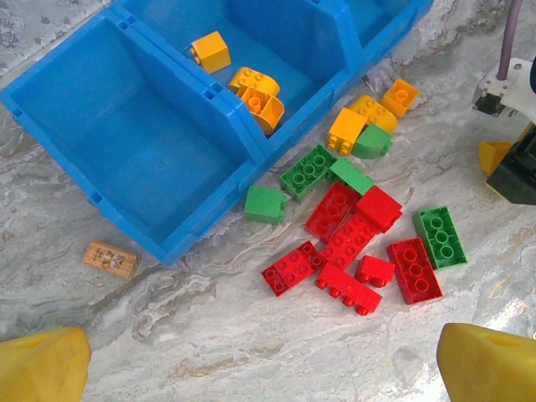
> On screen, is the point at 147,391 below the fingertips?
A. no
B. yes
B. yes
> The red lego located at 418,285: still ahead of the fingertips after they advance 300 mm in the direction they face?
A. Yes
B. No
B. No
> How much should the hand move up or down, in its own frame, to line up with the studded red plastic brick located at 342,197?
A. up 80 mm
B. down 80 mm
B. down 80 mm
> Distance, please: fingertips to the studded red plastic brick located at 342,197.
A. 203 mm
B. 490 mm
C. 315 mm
C. 315 mm
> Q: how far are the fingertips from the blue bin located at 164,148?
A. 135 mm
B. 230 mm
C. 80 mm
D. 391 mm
D. 391 mm
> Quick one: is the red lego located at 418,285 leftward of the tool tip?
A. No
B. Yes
A. No
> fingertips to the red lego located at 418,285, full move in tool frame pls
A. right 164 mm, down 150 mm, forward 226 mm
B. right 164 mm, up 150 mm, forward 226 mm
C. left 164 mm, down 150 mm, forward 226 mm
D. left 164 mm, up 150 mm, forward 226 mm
A. right 164 mm, down 150 mm, forward 226 mm
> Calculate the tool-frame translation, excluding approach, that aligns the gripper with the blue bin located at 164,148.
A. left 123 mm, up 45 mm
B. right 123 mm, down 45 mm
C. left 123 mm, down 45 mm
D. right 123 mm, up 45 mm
C. left 123 mm, down 45 mm
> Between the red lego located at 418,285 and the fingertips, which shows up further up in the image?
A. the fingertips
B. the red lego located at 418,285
B. the red lego located at 418,285
